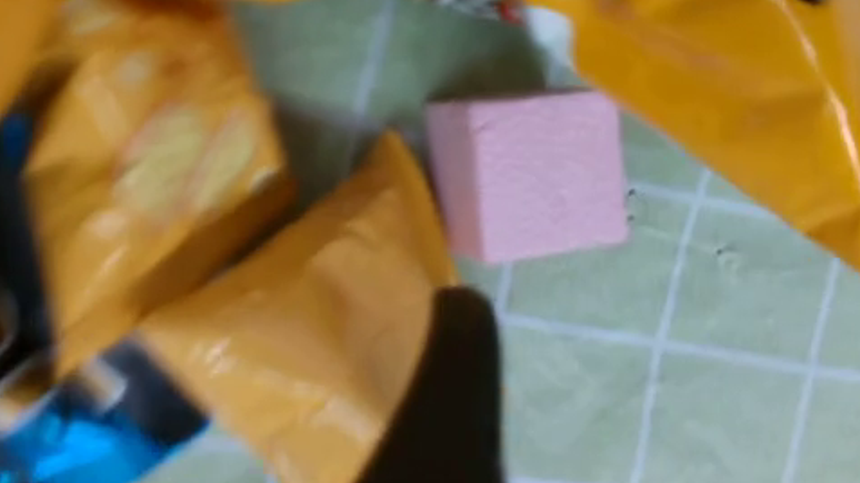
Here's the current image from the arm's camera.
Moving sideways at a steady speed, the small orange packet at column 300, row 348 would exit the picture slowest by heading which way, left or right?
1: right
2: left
1
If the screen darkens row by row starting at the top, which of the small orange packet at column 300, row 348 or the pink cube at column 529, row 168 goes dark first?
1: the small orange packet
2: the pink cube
2
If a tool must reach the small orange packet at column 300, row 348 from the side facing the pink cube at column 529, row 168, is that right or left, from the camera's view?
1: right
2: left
1
